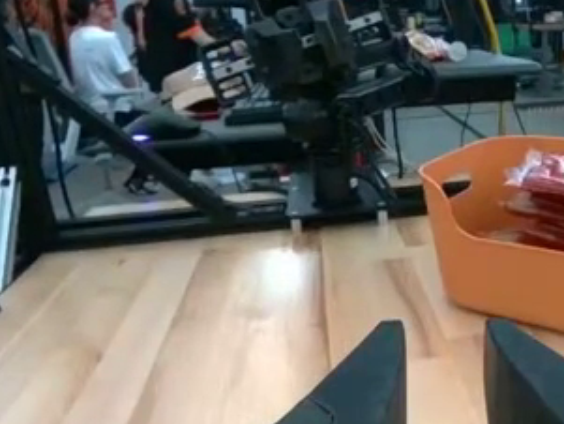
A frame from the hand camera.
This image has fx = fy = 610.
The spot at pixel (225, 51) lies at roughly 600 millimetres from the camera.
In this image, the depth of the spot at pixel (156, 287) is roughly 638 millimetres.
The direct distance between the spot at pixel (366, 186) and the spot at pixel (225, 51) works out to 282 millimetres.
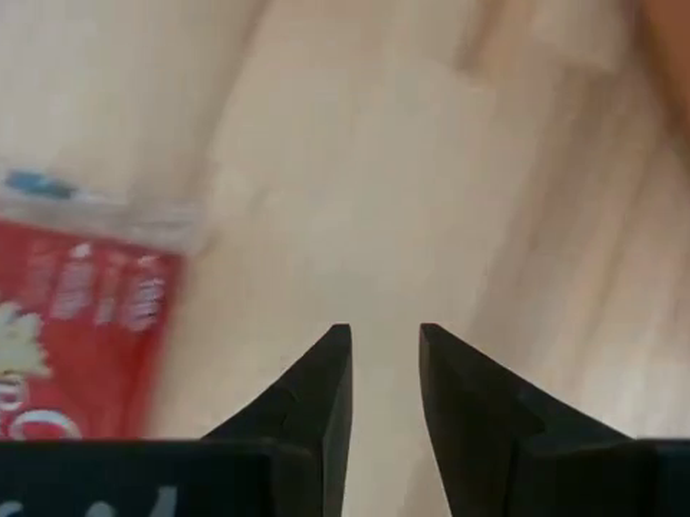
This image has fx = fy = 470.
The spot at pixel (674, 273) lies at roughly 198 millimetres from the camera.
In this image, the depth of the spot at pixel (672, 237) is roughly 198 millimetres.
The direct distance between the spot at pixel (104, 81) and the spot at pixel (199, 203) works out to 52 millimetres.
